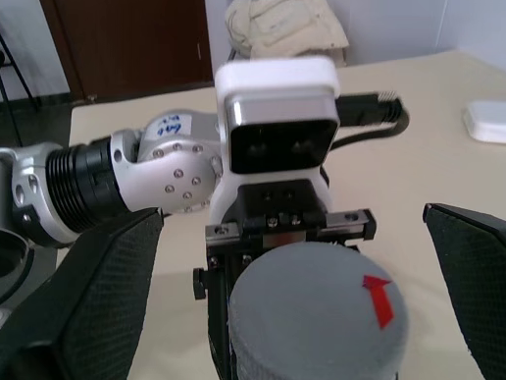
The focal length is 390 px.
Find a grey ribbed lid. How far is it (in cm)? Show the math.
Location: (309, 338)
Edges: (228, 324), (407, 324)
Span in pixels = 407 - 228 = 179 px
Actual span ≈ 4.1 cm
Depth = focal length × actual span / span in pixels = 390 × 4.1 / 179 = 8.9 cm
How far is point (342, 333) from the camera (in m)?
0.08
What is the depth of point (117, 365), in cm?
7.2
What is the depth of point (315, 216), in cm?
15.5
